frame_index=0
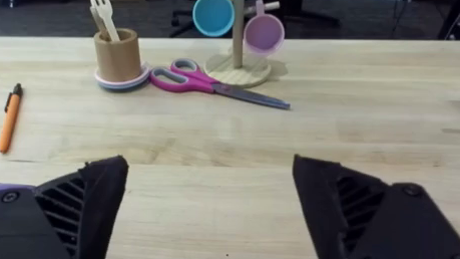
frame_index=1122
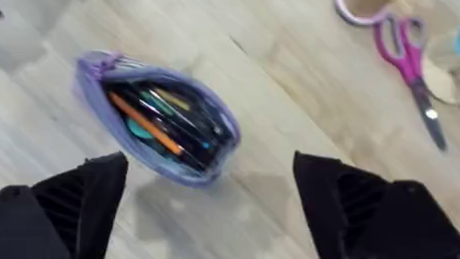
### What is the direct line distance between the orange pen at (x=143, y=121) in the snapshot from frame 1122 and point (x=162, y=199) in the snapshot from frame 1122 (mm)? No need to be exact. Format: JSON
{"answer_mm": 108}

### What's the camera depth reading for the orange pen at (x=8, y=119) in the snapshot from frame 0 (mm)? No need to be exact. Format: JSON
{"answer_mm": 445}

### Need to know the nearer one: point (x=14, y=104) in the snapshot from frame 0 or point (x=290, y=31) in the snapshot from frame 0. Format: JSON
{"answer": "point (x=14, y=104) in the snapshot from frame 0"}

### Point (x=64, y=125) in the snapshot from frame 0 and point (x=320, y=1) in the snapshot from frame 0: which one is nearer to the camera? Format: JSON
{"answer": "point (x=64, y=125) in the snapshot from frame 0"}

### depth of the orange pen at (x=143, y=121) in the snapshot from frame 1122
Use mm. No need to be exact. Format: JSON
{"answer_mm": 436}

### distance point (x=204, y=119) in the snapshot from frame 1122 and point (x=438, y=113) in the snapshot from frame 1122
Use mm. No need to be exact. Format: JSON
{"answer_mm": 346}

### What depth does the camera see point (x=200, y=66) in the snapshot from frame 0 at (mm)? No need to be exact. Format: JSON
{"answer_mm": 567}

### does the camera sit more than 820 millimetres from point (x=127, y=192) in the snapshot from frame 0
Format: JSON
{"answer": false}

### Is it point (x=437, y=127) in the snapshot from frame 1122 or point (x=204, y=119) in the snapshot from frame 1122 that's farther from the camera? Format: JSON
{"answer": "point (x=437, y=127) in the snapshot from frame 1122"}

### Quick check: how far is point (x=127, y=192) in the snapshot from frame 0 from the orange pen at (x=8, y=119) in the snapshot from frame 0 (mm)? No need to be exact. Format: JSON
{"answer_mm": 206}

